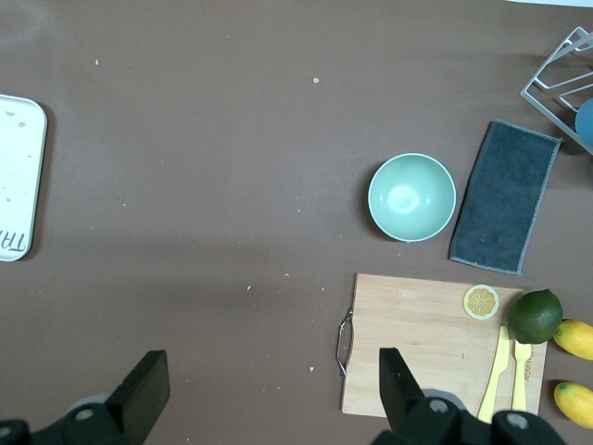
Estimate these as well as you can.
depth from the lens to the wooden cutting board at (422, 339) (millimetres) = 582
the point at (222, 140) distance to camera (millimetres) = 581
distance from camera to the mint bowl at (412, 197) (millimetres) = 571
